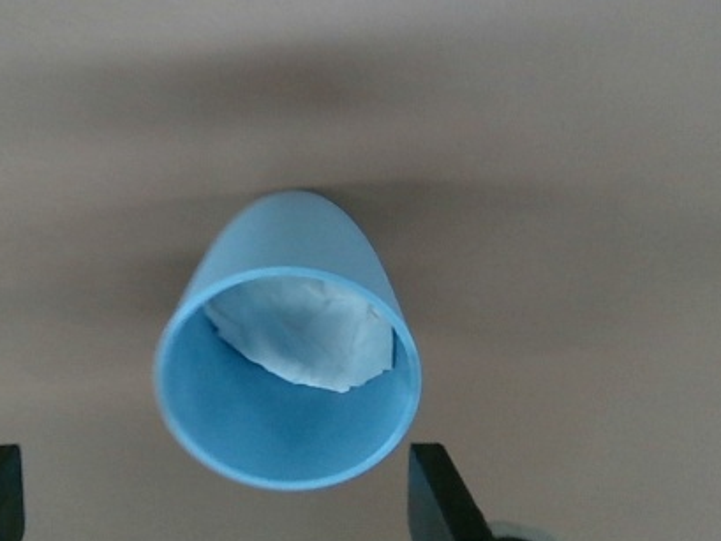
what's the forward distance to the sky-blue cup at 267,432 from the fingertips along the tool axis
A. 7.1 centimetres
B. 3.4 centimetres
A. 7.1 centimetres
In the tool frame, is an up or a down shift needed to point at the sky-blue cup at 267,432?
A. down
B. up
A. down
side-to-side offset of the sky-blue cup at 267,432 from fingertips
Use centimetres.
1.3 centimetres right
